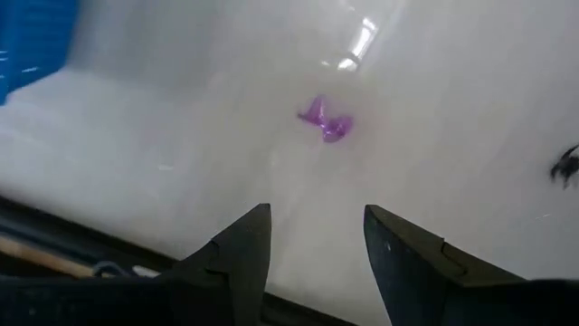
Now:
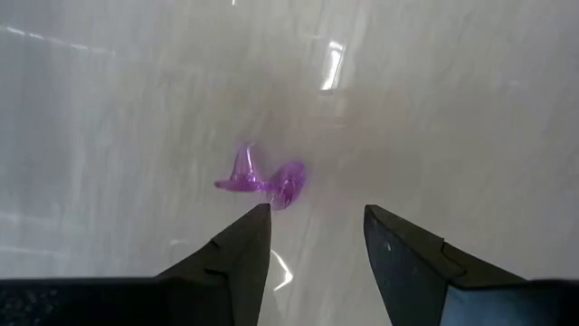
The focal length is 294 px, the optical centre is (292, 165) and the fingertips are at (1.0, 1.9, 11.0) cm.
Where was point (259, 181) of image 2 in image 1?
[323, 120]
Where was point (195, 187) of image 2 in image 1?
[286, 115]
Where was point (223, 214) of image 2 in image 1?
[299, 141]
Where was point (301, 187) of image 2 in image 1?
[346, 131]
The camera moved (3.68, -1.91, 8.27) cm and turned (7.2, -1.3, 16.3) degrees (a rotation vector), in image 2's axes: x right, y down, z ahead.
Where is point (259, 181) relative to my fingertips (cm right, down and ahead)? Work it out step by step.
Match in image 1: (323, 120)
Lens distortion: small
Without the rotation = (323, 120) rotated by (-7.2, 1.3, -16.3) degrees = (321, 149)
Shift in x = 321 - 259 = 62 px
Pixels from centre = 321 - 292 = 29 px
Depth = (focal length * move right - pixels from centre * move ahead) / shift = (294 * 3.68 - 29 * 8.27) / 62 = (1081.92 - 239.83) / 62 = 842.09 / 62 = 13.6 cm
Right of the camera = (x - centre x) * depth / focal length = (259 - 292) * 13.6 / 294 = -1.5 cm
Down from the camera = (y - centre y) * depth / focal length = (181 - 165) * 13.6 / 294 = 0.7 cm
Offset = (right, down, depth) - fingertips = (-1.5, 0.7, 13.6) - (1.0, 1.9, 11.0) = (-2.5, -1.2, 2.6) cm
Between the fingers? no
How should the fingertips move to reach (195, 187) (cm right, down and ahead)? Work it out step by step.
Match in image 1: (286, 115)
Lens distortion: small
Without the rotation = (286, 115) rotated by (-7.2, 1.3, -16.3) degrees = (284, 155)
Shift in x = 284 - 195 = 89 px
Pixels from centre = 284 - 292 = -8 px
Depth = (focal length * move right - pixels from centre * move ahead) / shift = (294 * 3.68 - (-8) * 8.27) / 89 = (1081.92 - (-66.16)) / 89 = 1148.08 / 89 = 12.9 cm
Right of the camera = (x - centre x) * depth / focal length = (195 - 292) * 12.9 / 294 = -4.3 cm
Down from the camera = (y - centre y) * depth / focal length = (187 - 165) * 12.9 / 294 = 1.0 cm
Offset = (right, down, depth) - fingertips = (-4.3, 1.0, 12.9) - (1.0, 1.9, 11.0) = (-5.3, -0.9, 1.9) cm
Between the fingers? no
